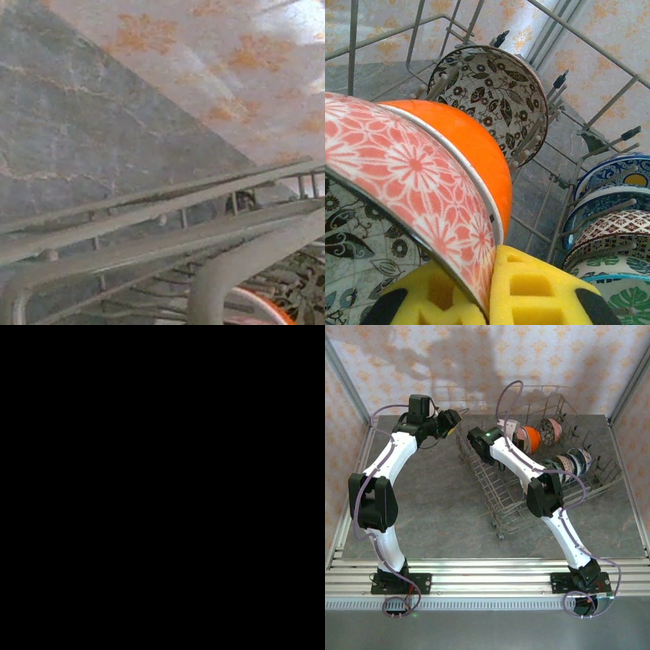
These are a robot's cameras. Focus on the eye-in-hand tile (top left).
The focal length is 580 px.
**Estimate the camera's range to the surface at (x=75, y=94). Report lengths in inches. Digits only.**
17.1

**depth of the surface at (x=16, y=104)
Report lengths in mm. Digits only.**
384

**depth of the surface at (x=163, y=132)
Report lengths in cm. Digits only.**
52.7

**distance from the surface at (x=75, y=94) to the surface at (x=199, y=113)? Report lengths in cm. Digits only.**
17.0

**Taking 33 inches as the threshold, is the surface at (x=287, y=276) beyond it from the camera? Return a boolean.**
False

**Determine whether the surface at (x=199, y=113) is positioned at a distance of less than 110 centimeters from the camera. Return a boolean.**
True

